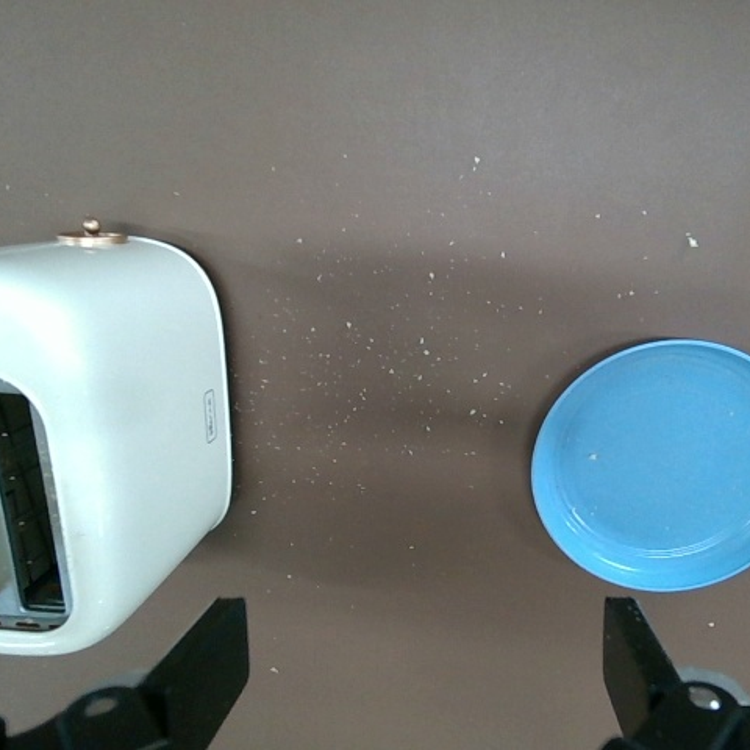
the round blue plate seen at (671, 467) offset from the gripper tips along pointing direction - 28.5 cm.
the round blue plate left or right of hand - Right.
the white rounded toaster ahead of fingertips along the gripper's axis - 14.2 cm.
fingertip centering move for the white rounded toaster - Left 17.7 cm / up 2.1 cm.
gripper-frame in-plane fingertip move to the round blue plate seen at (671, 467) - Right 16.2 cm / down 2.7 cm.
